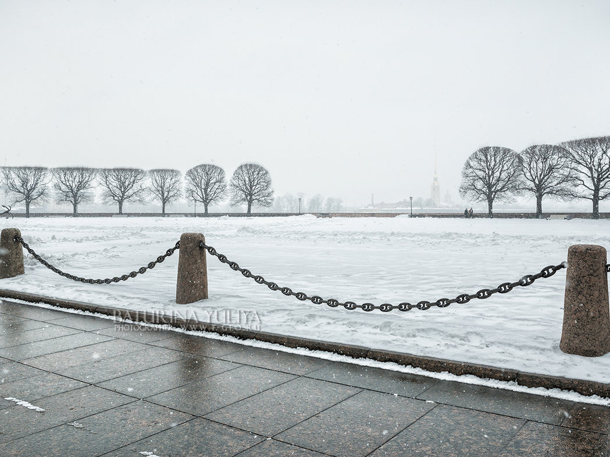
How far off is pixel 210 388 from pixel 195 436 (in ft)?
2.76

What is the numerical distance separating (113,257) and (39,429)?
35.0ft

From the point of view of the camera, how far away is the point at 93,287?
8.17 metres

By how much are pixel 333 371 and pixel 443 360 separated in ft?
3.28

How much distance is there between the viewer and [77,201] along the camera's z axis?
64271 mm

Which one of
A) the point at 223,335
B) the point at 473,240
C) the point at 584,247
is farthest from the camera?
the point at 473,240

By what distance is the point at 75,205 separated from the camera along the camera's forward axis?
208 feet

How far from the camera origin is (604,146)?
4171 cm

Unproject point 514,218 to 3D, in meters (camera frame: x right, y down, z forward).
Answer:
(22.03, -1.03, 45.92)

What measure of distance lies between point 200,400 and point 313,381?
0.96 metres

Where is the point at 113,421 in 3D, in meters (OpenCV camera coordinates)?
(-1.31, 1.33, 3.07)

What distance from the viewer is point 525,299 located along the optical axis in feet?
21.8

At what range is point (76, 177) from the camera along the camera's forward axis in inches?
2564

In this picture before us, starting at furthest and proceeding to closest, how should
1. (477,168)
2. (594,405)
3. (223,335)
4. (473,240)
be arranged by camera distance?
(477,168), (473,240), (223,335), (594,405)

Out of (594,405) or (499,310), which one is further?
(499,310)

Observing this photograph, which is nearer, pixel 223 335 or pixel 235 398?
pixel 235 398

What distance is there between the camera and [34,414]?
10.5 ft

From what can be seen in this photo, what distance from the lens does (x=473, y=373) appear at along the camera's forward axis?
3.83m

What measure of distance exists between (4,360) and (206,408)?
2503mm

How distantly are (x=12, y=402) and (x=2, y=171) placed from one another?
73426 millimetres

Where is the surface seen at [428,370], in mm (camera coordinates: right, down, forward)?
(1127, 1296, 3999)

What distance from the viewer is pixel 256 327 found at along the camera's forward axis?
5270 mm

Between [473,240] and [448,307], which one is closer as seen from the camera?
[448,307]
